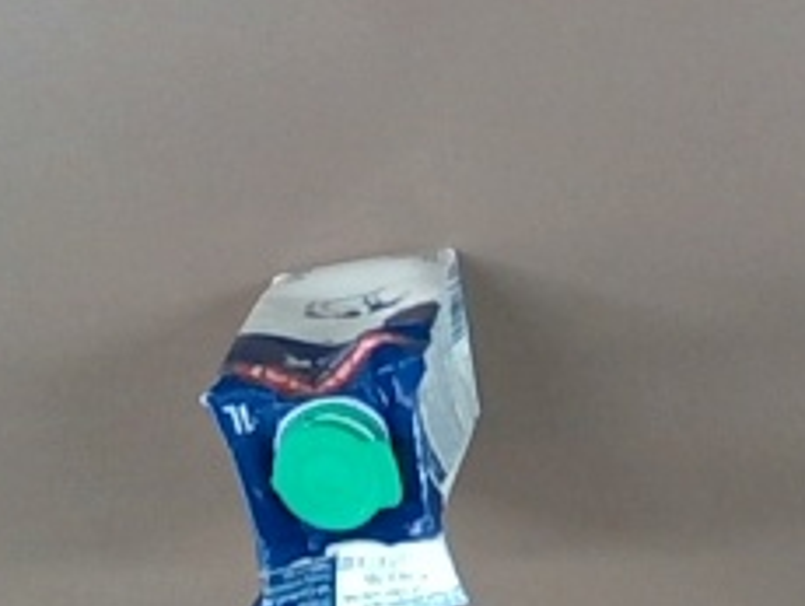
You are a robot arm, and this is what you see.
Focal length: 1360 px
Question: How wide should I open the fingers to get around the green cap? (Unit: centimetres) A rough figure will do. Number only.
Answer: 3

